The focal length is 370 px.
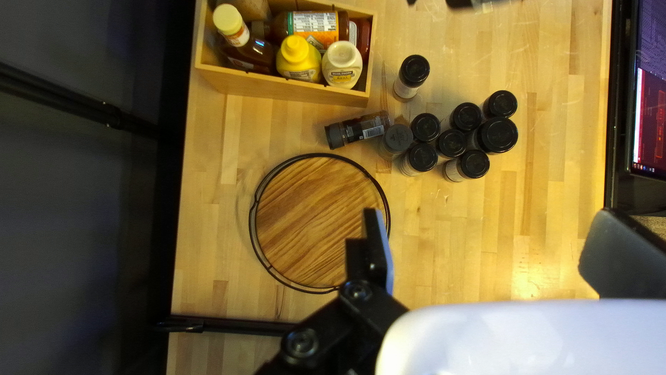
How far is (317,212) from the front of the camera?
646 millimetres

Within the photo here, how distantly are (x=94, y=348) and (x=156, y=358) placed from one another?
235mm

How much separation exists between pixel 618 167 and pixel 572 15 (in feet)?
0.95

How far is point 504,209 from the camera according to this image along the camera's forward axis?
66.5cm

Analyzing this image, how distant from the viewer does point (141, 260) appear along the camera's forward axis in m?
0.81

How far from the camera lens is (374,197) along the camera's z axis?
64.5cm

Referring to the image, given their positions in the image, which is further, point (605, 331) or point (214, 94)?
point (214, 94)

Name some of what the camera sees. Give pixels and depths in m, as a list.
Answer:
- condiment box [291,90]: 0.620 m

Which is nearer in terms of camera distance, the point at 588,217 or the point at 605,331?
the point at 605,331

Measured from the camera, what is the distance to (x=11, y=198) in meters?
0.51

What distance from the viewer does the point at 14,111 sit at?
1.696 ft

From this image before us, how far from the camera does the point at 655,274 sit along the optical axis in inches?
4.56

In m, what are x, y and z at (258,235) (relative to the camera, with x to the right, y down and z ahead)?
(-0.131, 0.084, 0.645)

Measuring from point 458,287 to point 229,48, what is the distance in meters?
0.55

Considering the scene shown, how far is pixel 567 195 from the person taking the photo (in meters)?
0.66

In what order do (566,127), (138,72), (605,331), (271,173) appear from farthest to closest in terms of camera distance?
1. (138,72)
2. (566,127)
3. (271,173)
4. (605,331)

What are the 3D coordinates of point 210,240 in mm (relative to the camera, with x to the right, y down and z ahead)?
(-224, 97, 673)

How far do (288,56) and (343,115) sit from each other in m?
0.18
